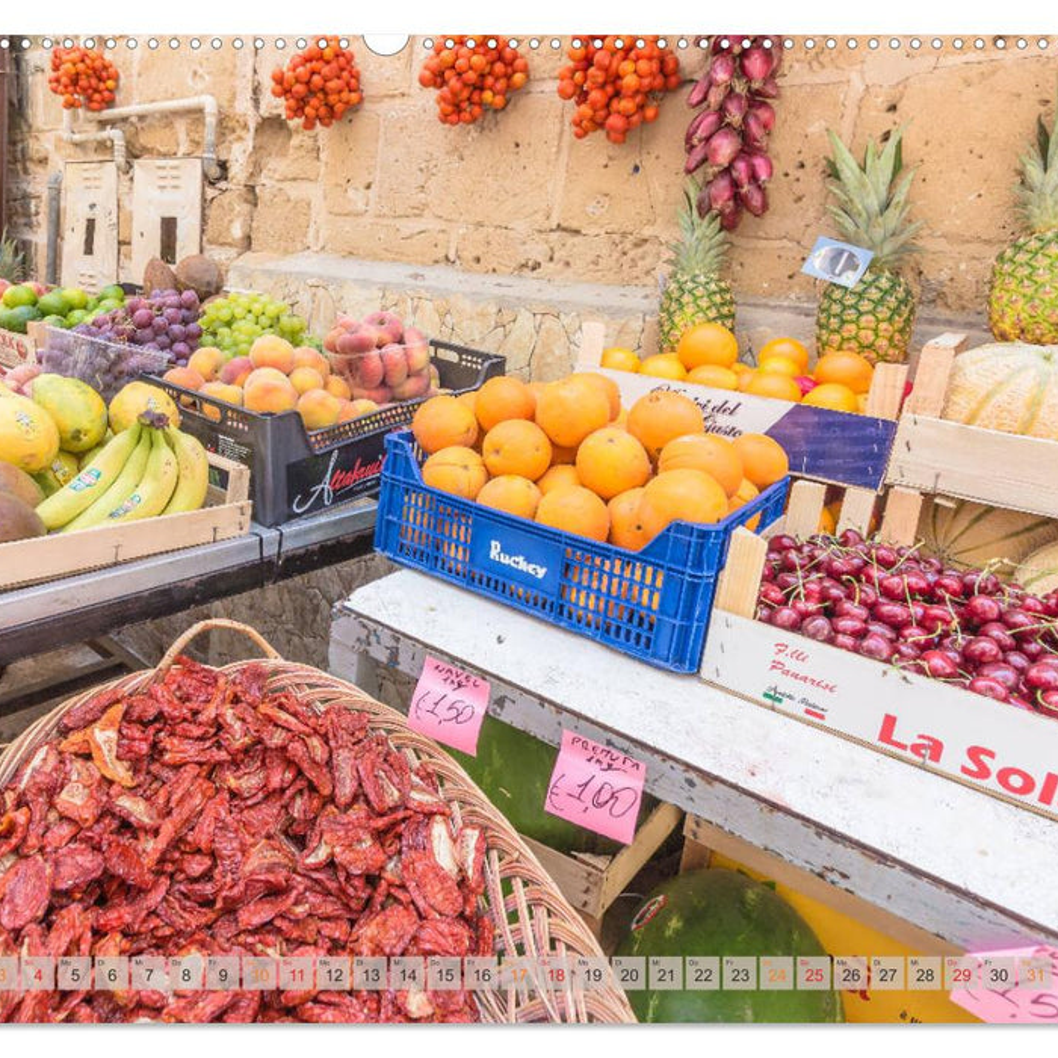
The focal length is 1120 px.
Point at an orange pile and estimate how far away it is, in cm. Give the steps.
Location: (590, 457)
Endpoints: (414, 436), (783, 475)
Size in the image = sqrt((783 - 414)**2 + (475 - 436)**2) = 371 px
True size ~ 41.7 cm
Depth = focal length * true size / size in the image = 1120 * 41.7 / 371 = 125.9 cm
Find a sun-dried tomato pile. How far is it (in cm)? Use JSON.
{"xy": [218, 854], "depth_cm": 101.1}
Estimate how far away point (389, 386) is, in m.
1.699
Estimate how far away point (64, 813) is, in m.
1.008
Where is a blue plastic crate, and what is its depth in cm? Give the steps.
Location: (566, 564)
Endpoints: (378, 519), (711, 597)
Size in the image = sqrt((711 - 378)**2 + (597 - 519)**2) = 342 px
True size ~ 36.5 cm
Depth = focal length * true size / size in the image = 1120 * 36.5 / 342 = 119.5 cm
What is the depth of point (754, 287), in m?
1.777
